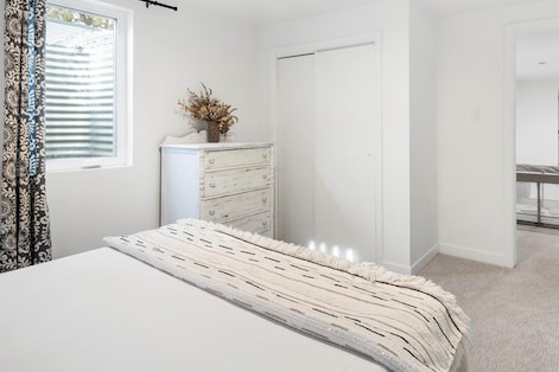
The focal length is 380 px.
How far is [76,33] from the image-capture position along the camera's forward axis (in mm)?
2805

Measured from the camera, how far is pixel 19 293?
1479 millimetres

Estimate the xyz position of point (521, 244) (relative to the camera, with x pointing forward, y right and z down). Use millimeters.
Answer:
(4091, 2655, 638)

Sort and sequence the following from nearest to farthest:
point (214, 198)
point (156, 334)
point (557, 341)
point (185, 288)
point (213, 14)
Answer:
point (156, 334), point (185, 288), point (557, 341), point (214, 198), point (213, 14)

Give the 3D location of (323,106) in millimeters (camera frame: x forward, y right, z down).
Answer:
(3652, 433, -787)

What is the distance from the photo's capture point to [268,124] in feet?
13.5

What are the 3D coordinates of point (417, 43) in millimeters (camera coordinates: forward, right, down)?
(3202, 1207, -1254)

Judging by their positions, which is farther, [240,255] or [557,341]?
[557,341]

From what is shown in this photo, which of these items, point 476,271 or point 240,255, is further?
point 476,271

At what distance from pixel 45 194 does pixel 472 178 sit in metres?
3.52

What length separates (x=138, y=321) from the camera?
1.26 meters

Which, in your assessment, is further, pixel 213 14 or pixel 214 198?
pixel 213 14

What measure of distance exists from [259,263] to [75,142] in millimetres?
1991

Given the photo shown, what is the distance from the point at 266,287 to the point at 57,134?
217 cm

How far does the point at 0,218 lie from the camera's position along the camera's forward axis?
95.0 inches

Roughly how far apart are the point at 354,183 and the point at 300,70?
128 centimetres

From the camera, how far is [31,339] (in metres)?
1.17

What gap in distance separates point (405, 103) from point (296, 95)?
1200 mm

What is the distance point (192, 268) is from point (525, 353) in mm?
1892

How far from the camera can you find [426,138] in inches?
139

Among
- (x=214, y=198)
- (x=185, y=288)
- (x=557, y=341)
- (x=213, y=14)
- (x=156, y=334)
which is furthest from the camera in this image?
(x=213, y=14)

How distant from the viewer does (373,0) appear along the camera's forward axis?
3.13 meters

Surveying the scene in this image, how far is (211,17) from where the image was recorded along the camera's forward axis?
140 inches
